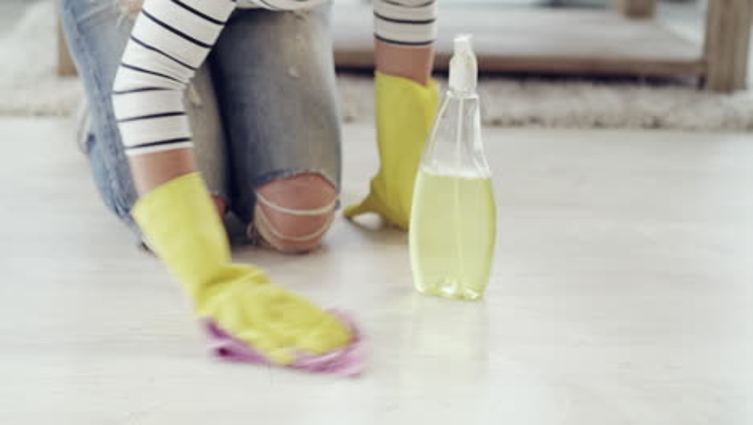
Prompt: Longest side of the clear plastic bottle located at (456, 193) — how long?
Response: Around 0.9 feet

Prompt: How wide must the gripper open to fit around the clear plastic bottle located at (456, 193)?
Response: Around 0.3 feet

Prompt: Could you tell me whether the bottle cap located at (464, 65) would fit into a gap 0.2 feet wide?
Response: Yes

